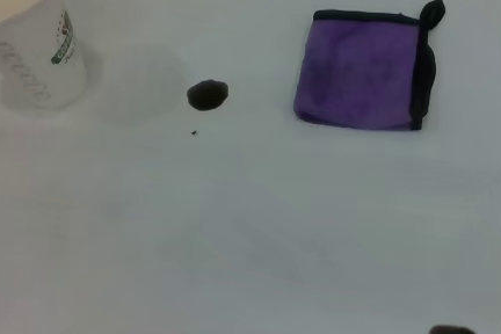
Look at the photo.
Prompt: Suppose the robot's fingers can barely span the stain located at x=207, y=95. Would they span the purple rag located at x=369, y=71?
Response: No.

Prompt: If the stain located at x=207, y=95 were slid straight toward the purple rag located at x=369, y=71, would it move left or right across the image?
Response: Right.

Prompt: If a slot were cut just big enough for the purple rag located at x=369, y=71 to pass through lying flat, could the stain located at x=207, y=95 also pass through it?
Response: Yes.

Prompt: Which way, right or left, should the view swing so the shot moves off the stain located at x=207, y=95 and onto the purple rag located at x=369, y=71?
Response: Right.

